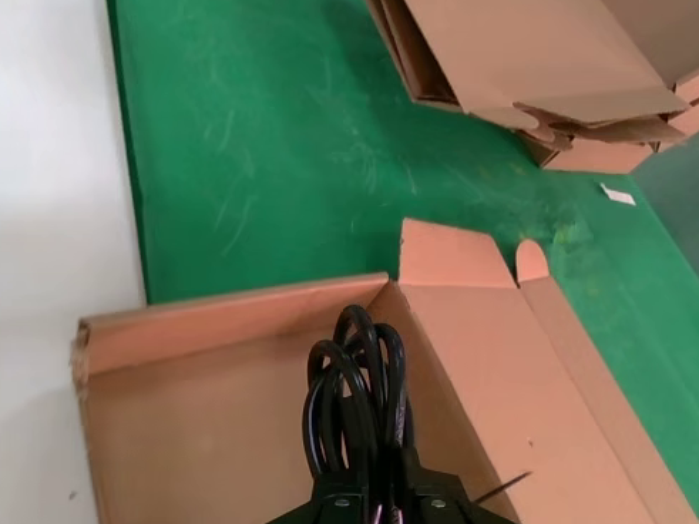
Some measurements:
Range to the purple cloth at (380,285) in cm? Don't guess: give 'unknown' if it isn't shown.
unknown
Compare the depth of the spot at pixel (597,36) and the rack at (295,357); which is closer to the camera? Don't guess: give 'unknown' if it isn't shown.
unknown
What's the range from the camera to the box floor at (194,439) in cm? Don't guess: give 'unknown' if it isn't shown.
~29.3 centimeters
